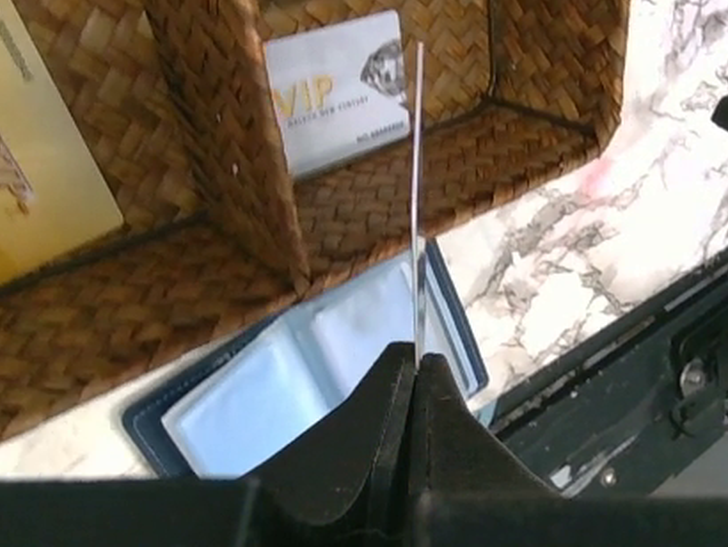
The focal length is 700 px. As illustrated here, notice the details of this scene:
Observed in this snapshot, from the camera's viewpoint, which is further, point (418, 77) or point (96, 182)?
point (418, 77)

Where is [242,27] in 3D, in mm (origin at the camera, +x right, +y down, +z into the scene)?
(-30, -61, 178)

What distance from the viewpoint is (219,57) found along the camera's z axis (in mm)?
197

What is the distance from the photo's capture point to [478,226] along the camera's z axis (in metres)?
0.349

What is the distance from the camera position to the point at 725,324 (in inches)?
18.64

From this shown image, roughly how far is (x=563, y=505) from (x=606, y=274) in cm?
40.1

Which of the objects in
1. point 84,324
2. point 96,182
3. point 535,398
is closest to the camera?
point 84,324

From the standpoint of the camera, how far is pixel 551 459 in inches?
16.40

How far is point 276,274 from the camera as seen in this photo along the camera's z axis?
23.1 cm

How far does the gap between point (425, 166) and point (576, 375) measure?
198 mm

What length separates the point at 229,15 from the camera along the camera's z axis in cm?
18.0

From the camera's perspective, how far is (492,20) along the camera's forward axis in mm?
312

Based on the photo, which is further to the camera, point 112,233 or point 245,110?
point 112,233

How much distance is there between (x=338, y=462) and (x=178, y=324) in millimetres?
138

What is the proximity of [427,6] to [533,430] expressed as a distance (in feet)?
0.804

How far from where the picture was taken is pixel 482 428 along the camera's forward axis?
98 mm

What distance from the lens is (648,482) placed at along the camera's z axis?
1.549 ft

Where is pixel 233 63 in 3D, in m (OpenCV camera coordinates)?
(-0.035, -0.057, 0.192)

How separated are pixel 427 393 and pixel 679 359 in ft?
1.319

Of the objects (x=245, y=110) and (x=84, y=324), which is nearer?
(x=245, y=110)

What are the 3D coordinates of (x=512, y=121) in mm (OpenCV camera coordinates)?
(67, -68, 309)

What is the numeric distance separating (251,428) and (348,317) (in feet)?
0.201

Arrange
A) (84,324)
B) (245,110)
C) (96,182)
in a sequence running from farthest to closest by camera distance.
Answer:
(96,182) > (84,324) > (245,110)
